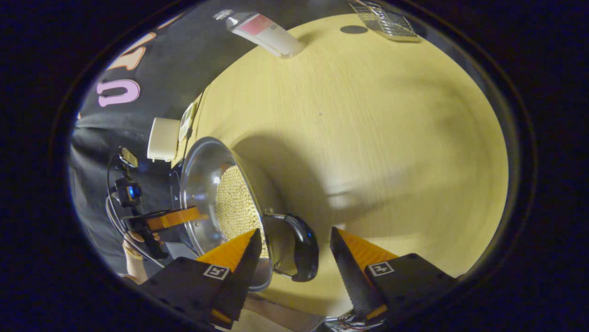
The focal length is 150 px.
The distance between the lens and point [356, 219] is 15 cm.
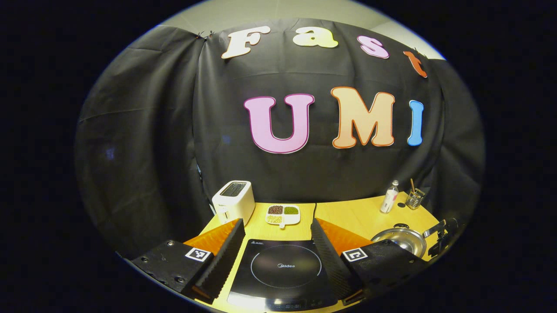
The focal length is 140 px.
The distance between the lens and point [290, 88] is 52 cm.
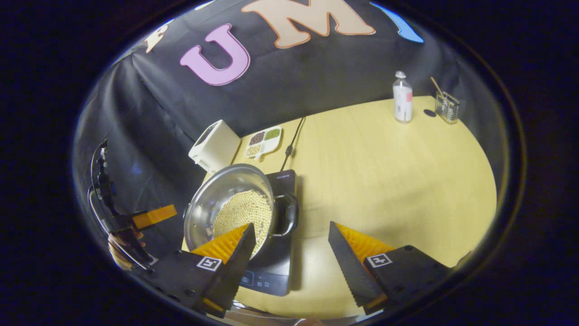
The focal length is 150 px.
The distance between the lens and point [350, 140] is 42 cm.
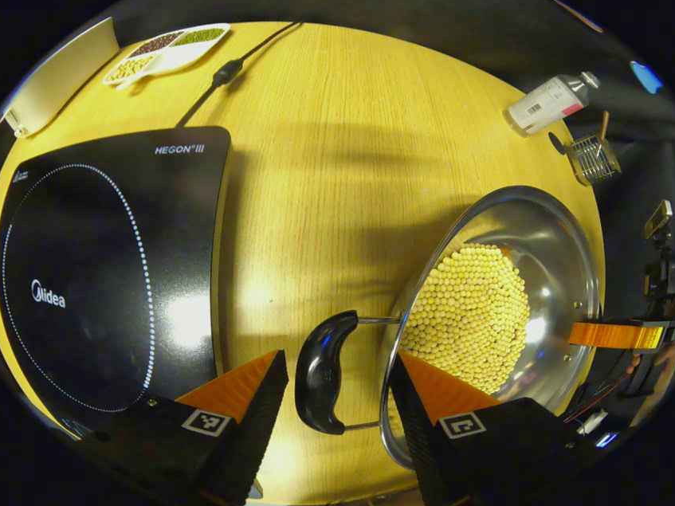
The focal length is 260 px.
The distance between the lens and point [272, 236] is 18 cm.
